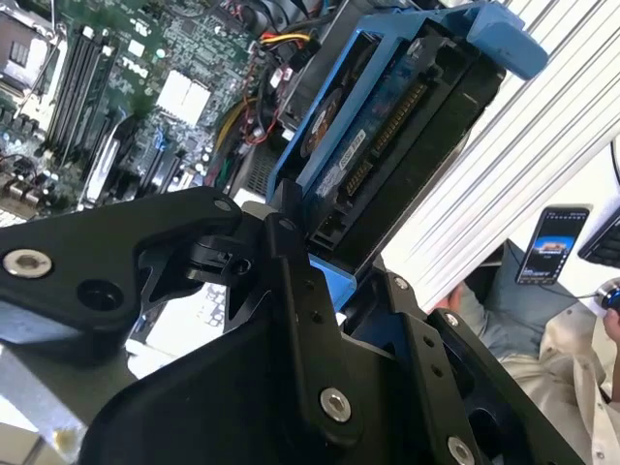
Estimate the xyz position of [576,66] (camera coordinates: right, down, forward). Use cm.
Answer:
(29.5, -18.3, 41.8)

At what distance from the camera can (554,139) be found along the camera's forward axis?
1.509 feet

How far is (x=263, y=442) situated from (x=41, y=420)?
0.119 feet

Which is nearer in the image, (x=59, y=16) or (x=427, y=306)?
(x=59, y=16)

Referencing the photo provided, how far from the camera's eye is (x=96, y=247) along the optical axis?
0.240 feet

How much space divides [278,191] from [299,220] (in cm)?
2.0

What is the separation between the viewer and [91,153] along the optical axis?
0.436 meters

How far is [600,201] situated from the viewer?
0.623 m

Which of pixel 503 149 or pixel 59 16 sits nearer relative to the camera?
pixel 59 16

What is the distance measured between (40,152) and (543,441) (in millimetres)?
518

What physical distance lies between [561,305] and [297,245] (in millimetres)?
924

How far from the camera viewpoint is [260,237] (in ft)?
0.355

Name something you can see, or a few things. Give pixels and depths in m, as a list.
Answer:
- disk [388,125]: 0.110 m

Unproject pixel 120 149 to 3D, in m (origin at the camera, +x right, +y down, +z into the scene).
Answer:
(-0.190, -0.083, 0.384)

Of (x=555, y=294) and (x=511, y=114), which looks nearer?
(x=511, y=114)

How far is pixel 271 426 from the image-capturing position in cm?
6.4

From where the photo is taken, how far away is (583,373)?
31.09 inches

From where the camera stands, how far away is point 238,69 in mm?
394
